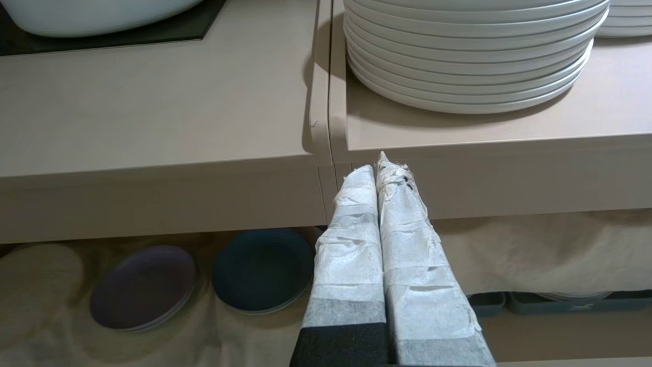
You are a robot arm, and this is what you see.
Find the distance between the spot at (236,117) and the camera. roughly 37.3 cm
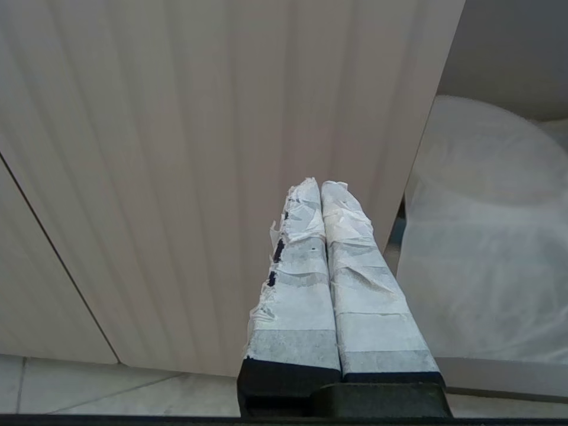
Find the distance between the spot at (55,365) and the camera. roughly 78.2 cm
